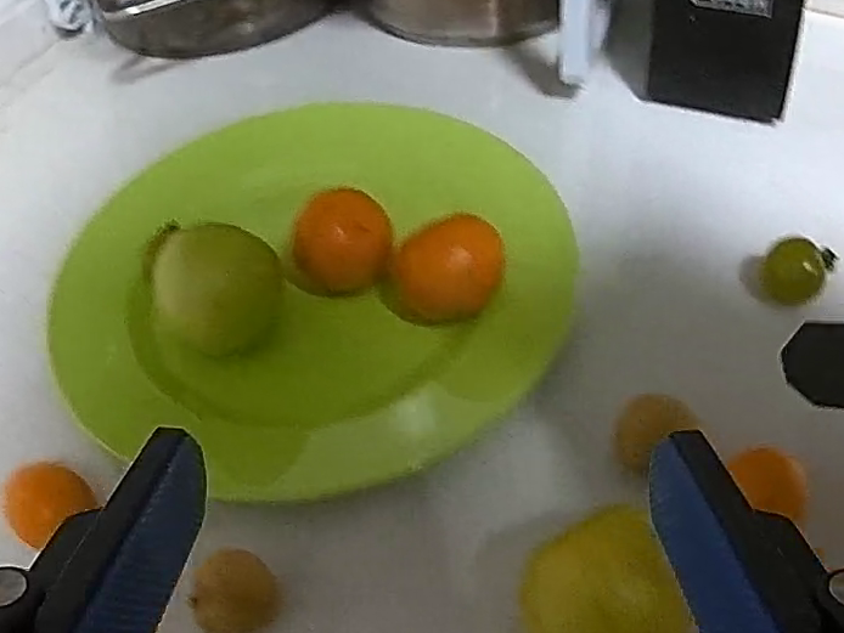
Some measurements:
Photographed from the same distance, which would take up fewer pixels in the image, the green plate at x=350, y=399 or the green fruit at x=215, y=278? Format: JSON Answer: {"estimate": "the green fruit"}
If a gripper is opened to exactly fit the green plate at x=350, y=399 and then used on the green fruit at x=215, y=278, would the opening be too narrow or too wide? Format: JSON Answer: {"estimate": "too wide"}
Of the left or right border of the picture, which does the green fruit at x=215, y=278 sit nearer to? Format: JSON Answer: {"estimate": "left"}
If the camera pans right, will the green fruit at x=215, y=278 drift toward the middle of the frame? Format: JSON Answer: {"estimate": "no"}
